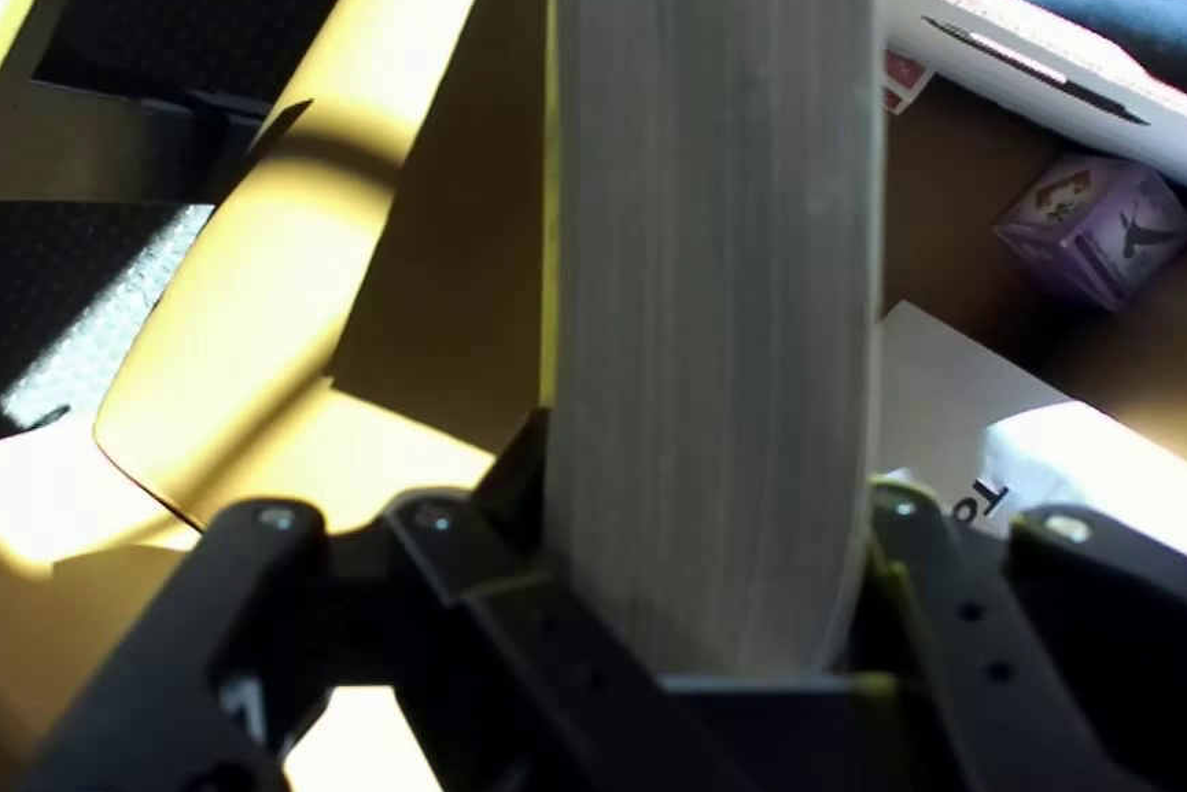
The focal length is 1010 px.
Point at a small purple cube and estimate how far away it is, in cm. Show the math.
Pixel: (1101, 228)
Opposite edges: (1044, 174), (1148, 278)
Size in the image = √((1148 - 1044)² + (278 - 174)²) = 147 px
Physical size ≈ 8.2 cm
Depth = focal length · physical size / size in the image = 1010 · 8.2 / 147 = 56.3 cm
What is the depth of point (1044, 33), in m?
0.393
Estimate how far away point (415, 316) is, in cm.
68.3
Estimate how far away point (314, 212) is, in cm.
69.7
